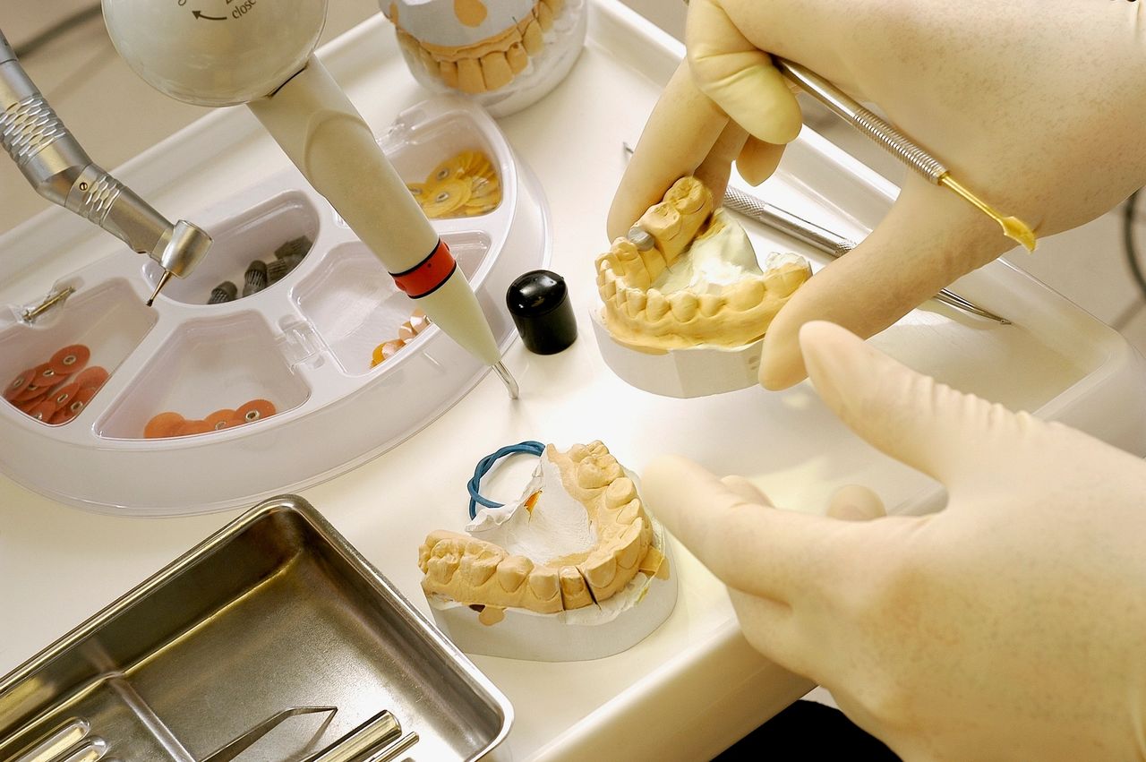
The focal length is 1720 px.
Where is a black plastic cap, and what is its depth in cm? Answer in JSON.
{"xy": [543, 312], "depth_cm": 51.5}
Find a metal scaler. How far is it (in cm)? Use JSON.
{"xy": [897, 146], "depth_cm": 41.7}
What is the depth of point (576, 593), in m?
0.443
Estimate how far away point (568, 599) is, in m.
0.444
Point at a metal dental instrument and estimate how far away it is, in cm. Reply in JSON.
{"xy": [805, 236], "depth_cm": 52.1}
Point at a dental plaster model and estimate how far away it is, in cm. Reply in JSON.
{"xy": [549, 542], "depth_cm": 46.9}
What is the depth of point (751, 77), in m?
0.436
